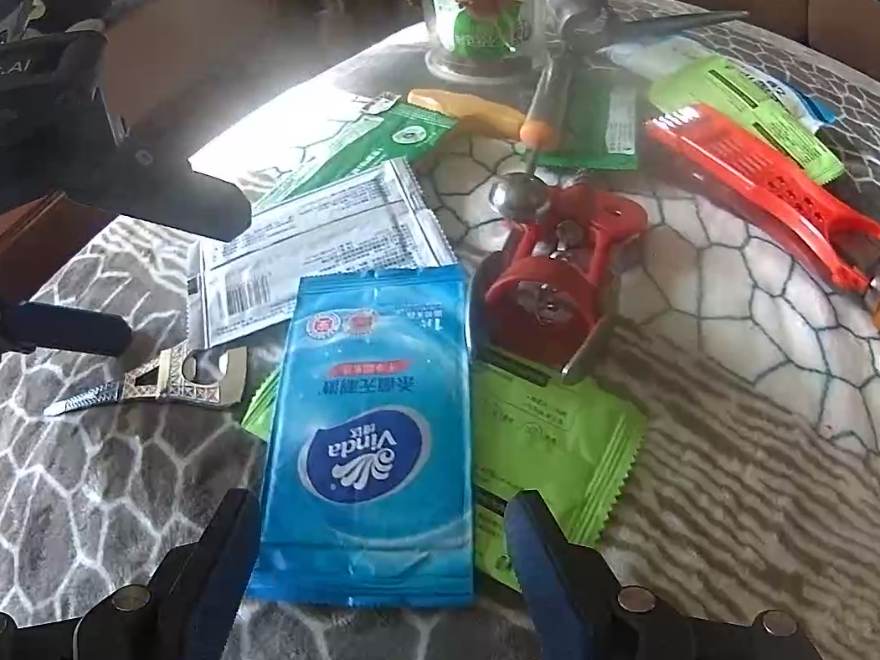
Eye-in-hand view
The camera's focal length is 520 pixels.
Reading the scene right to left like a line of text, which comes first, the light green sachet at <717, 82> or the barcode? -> The light green sachet
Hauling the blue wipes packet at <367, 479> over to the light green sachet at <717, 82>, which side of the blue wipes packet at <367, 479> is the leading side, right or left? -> Right
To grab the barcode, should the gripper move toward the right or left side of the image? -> Left
